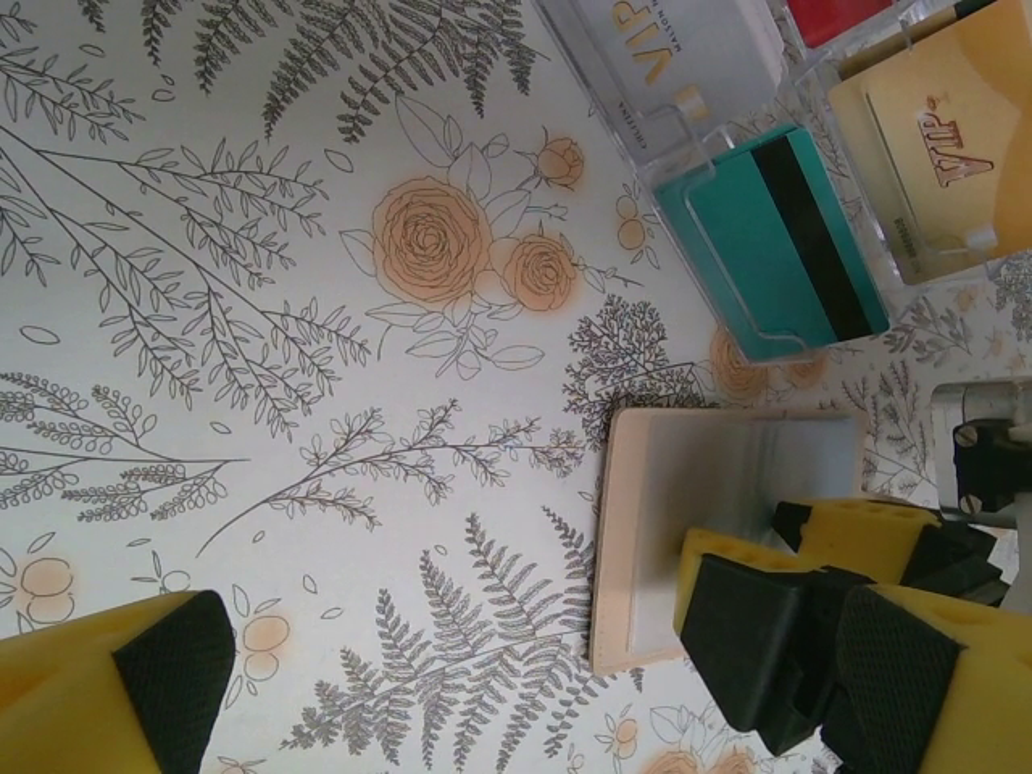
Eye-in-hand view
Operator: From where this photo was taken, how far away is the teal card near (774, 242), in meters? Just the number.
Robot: 0.226
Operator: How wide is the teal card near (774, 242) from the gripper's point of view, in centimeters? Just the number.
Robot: 5.6
